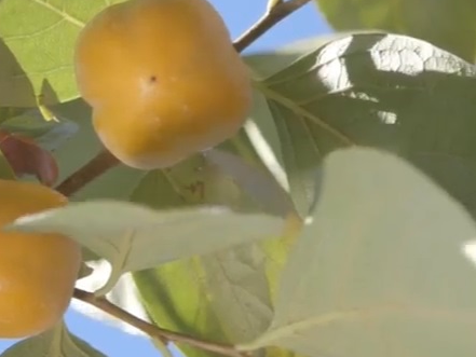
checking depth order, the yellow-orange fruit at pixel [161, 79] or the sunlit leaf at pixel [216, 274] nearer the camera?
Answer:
yellow-orange fruit
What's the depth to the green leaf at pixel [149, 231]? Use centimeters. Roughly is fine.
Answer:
56
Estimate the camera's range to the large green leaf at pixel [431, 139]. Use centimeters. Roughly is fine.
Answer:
70
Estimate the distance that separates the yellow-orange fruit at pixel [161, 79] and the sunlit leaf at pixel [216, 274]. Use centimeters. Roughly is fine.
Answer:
19
